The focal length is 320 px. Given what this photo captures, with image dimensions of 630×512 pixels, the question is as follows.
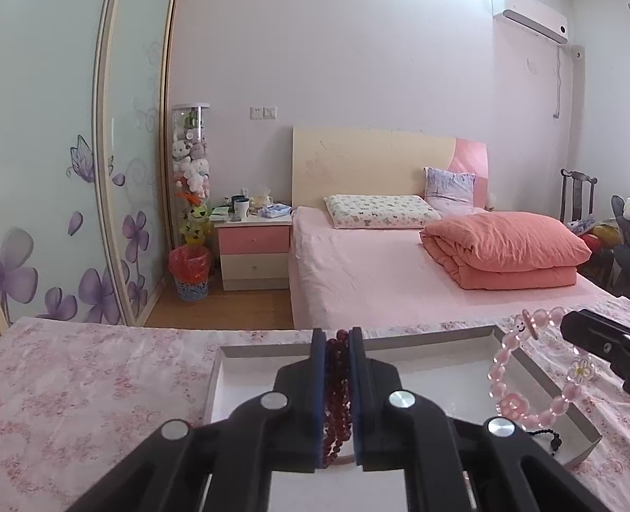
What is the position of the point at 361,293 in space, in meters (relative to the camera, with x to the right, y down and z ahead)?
(0.166, 0.134, 1.130)

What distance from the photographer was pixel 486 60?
6.433ft

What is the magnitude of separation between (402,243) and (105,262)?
4.793ft

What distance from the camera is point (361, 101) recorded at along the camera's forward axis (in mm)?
2022

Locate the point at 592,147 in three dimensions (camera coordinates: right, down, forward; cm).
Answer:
(247.9, -99.8, 197.3)

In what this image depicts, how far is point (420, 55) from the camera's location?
1.93m

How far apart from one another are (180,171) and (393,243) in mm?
1358

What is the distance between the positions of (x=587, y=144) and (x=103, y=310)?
376.1cm

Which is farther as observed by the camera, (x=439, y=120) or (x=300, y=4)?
(x=439, y=120)

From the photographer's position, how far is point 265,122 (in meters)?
2.01

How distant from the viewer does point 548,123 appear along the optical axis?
7.172ft

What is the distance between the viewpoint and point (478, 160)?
2.17 meters

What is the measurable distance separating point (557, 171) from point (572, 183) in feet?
1.59

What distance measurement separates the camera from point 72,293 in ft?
3.24

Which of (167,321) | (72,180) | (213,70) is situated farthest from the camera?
(213,70)

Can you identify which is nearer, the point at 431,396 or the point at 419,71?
the point at 431,396

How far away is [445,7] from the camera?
5.850 ft
